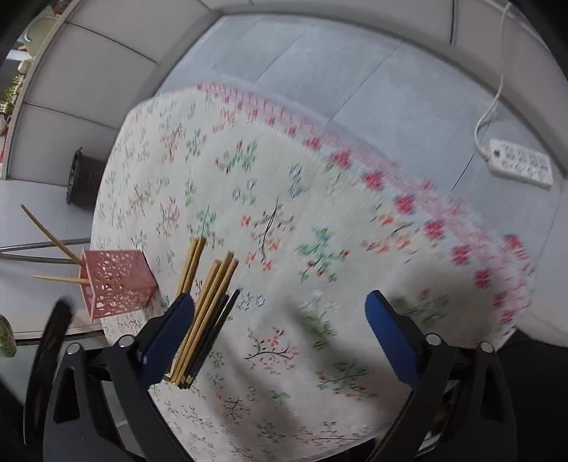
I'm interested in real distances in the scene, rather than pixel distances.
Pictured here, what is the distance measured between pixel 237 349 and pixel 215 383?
7.5cm

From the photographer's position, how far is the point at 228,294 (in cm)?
20.2

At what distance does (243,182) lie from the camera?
19.7 centimetres

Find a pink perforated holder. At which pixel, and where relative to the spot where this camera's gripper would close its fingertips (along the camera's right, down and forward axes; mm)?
(117,284), offset (-204, 26, 83)

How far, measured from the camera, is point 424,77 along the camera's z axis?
32.4cm

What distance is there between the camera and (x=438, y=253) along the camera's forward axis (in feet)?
0.400

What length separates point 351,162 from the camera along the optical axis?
0.150 meters

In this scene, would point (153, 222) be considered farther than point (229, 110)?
Yes

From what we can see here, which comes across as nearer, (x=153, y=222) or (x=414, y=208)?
(x=414, y=208)

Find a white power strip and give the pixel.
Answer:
(520, 167)

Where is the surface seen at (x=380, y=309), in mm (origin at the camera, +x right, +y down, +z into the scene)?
(49, 37, 94)

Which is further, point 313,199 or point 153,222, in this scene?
point 153,222

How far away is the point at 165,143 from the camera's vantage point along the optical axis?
0.264m

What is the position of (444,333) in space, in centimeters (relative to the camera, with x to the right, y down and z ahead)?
(12.0, 7.2, 11.5)

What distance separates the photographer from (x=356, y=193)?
148 mm

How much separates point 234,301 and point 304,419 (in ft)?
0.468

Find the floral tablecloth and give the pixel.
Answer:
(284, 199)

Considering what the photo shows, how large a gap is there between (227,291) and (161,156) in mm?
213

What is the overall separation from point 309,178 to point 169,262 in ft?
0.652

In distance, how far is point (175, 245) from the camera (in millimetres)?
243
